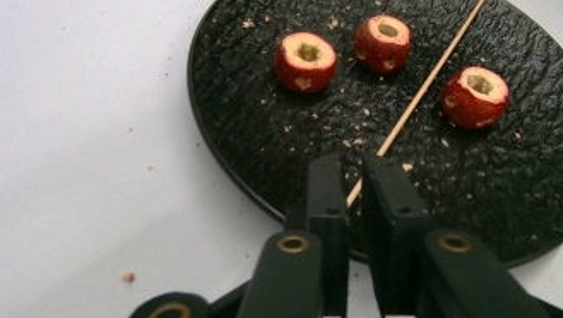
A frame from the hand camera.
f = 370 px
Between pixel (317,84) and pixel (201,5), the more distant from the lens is pixel (201,5).
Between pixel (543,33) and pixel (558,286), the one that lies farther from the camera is pixel (543,33).
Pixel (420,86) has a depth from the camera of 20 cm.
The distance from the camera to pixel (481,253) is 6 cm.
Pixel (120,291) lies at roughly 14 cm from the camera.
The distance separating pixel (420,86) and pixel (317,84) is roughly 6 cm.
